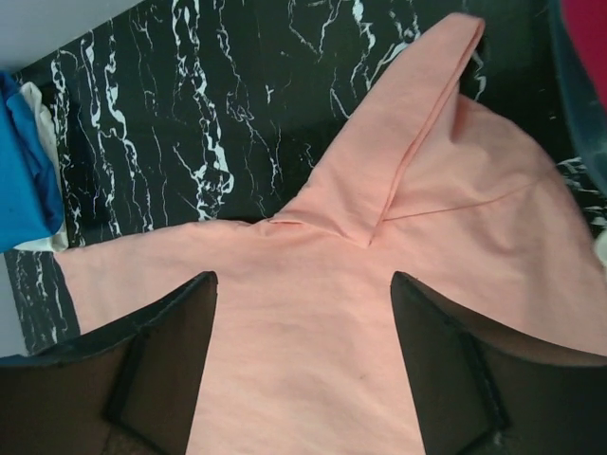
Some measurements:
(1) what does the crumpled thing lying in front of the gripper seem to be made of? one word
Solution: Fabric
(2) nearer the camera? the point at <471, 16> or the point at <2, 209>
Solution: point at <471, 16>
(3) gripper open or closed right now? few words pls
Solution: It's open
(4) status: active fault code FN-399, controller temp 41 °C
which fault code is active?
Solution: The active fault code is FN-399.
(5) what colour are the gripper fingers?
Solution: The gripper fingers are black.
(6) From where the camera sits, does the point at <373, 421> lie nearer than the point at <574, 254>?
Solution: no
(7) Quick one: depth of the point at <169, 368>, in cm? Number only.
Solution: 9.9
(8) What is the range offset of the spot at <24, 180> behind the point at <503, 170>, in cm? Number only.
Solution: 22.3
